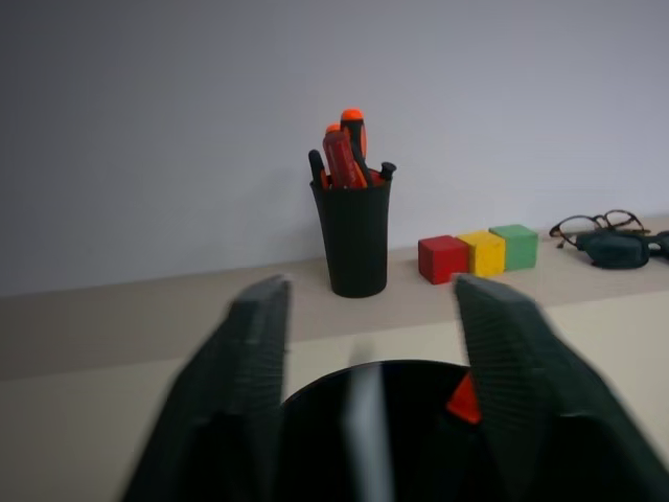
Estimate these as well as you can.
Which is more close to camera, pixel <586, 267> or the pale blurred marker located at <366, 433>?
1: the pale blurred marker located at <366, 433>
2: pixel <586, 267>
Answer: 1
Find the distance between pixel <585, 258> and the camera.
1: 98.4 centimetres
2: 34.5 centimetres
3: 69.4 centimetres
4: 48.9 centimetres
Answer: 4
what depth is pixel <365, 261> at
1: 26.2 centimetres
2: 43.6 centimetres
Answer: 2
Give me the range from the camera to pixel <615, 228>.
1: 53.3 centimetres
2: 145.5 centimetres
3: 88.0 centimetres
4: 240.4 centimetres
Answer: 1
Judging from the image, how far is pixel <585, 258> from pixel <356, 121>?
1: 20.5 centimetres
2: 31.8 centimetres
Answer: 2
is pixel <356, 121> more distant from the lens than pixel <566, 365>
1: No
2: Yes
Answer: 2
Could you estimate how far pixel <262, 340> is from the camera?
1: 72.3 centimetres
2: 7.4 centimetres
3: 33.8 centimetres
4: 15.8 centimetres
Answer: 2
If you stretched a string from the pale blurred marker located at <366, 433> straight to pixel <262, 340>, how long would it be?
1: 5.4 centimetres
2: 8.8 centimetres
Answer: 2
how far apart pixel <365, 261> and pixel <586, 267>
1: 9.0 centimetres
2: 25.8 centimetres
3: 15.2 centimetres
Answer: 2
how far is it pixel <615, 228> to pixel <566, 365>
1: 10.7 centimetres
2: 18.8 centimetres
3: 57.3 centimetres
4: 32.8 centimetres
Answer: 3
